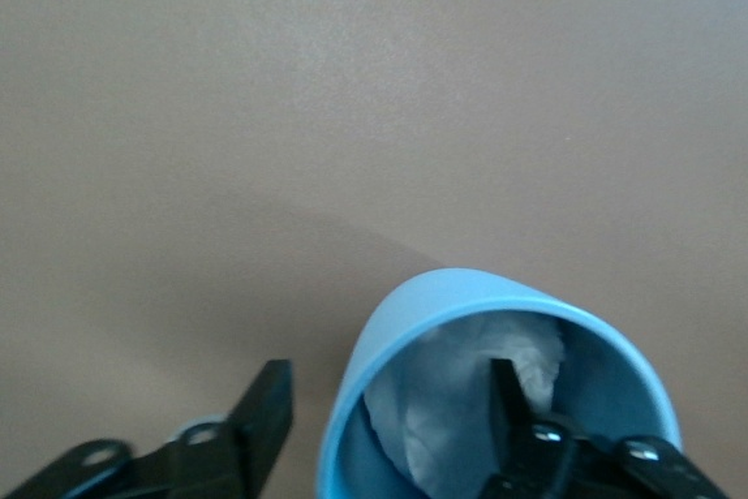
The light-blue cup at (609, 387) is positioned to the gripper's right.
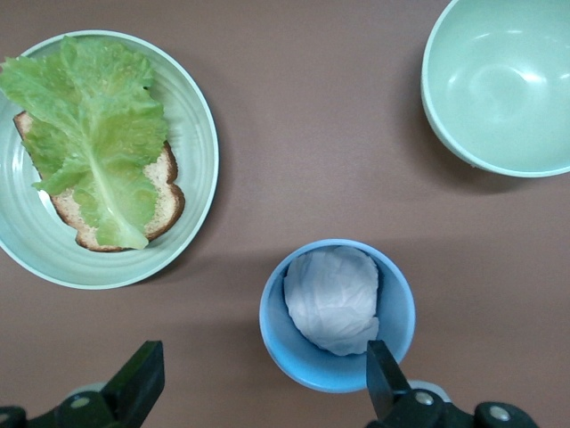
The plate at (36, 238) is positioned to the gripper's left.
